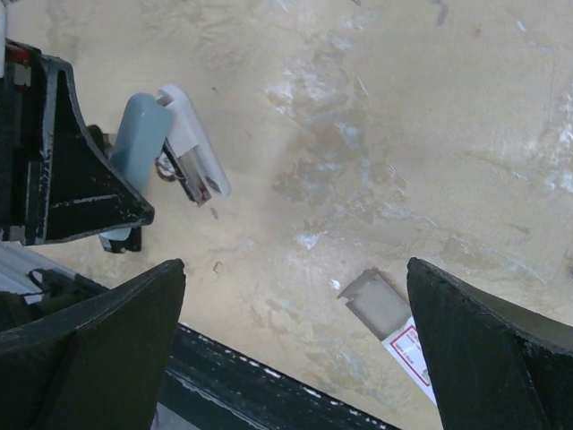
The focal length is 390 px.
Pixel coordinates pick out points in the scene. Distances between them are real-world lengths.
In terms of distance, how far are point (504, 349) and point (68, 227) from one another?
9.18 inches

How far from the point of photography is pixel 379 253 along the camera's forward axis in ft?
1.057

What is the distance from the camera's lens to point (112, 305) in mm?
97

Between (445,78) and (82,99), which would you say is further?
(82,99)

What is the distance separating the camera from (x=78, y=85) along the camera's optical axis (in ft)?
1.679

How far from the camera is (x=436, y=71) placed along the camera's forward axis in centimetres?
28.6

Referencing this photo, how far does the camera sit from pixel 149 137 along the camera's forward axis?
26.5cm

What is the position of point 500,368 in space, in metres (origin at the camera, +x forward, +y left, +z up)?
(0.079, -0.045, -0.032)

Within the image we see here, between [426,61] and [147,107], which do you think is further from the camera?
[426,61]

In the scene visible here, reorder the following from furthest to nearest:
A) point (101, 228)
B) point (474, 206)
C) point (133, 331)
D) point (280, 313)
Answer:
point (280, 313), point (474, 206), point (101, 228), point (133, 331)

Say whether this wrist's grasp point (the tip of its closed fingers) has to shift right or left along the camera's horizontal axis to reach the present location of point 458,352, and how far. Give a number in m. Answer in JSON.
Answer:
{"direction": "right", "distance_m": 0.043}

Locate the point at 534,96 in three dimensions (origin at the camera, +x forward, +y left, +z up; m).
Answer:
(0.255, -0.166, 0.080)

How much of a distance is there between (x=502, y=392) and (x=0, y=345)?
98 mm

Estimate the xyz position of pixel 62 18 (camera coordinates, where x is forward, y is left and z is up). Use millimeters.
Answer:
(516, 294, 258)

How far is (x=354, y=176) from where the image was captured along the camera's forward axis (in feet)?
1.073

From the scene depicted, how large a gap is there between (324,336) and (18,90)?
29.1 cm

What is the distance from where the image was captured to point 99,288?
0.529 m

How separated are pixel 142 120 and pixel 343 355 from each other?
256 mm

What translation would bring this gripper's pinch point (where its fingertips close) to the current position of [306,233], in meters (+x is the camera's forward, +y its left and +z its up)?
(0.208, -0.017, 0.011)

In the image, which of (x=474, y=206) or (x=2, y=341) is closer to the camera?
(x=2, y=341)

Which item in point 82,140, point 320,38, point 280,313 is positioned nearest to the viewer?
point 82,140

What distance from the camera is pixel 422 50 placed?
0.289m

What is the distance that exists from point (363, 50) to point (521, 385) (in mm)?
293

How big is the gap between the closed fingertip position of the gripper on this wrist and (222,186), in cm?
17.5

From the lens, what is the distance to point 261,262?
1.266 ft

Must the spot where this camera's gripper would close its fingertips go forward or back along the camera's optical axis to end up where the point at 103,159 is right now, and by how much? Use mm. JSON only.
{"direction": "forward", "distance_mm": 89}

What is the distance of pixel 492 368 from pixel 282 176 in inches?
11.56
